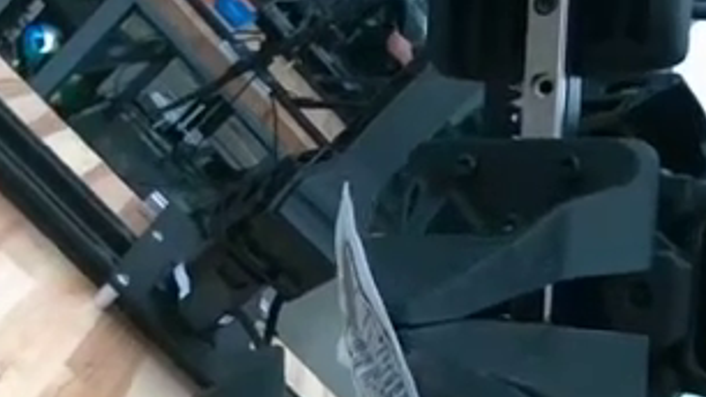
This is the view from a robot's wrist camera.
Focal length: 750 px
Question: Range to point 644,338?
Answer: ~168 millimeters

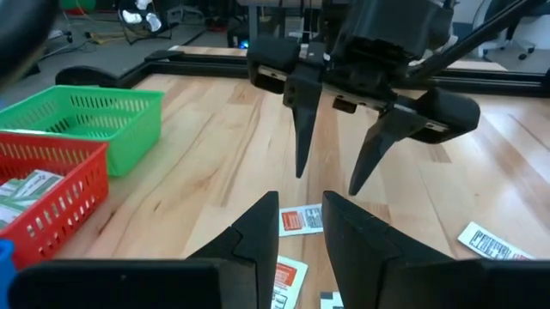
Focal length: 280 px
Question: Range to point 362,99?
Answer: ~235 millimeters

